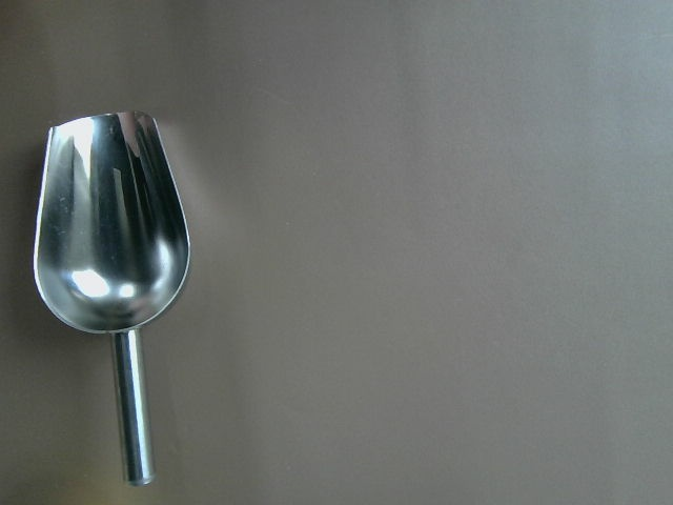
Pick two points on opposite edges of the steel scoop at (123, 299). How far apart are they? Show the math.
Actual span ≈ 8.0 cm
Opposite edges: (42, 299), (175, 299)
Span in pixels = 175 - 42 = 133 px
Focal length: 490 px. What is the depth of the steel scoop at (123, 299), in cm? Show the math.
Depth = focal length * actual span / span in pixels = 490 * 8.0 / 133 = 29.5 cm
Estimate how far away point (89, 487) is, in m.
0.353
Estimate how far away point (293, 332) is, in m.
0.350
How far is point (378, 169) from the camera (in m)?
0.343
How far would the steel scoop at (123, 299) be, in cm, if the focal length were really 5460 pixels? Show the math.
Depth = focal length * actual span / span in pixels = 5460 * 8.0 / 133 = 328.4 cm
